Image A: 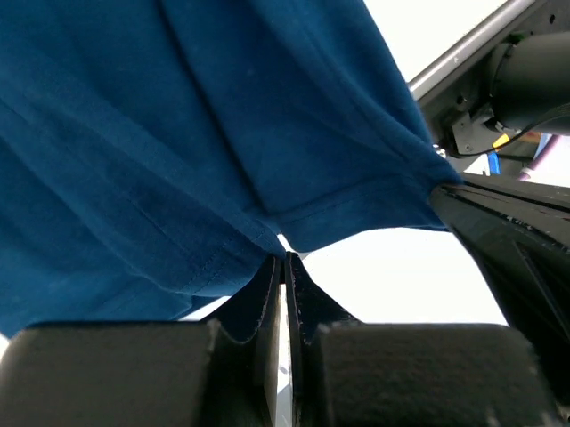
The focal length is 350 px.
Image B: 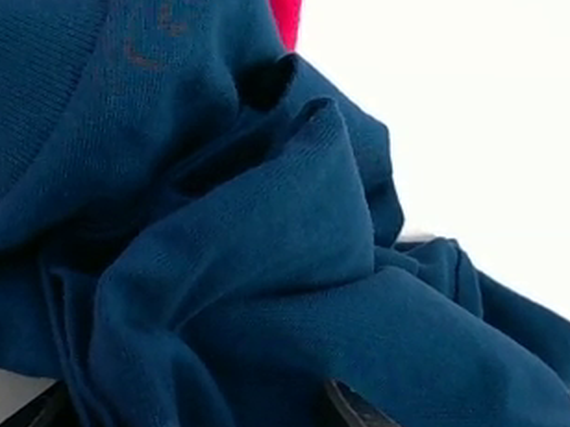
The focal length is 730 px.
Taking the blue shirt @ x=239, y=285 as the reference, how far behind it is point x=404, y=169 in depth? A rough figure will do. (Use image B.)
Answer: around 4 inches
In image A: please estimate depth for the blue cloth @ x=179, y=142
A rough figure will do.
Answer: around 7 inches
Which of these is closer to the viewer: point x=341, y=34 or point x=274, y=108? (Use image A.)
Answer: point x=341, y=34
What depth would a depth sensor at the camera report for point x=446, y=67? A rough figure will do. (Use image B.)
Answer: around 10 inches
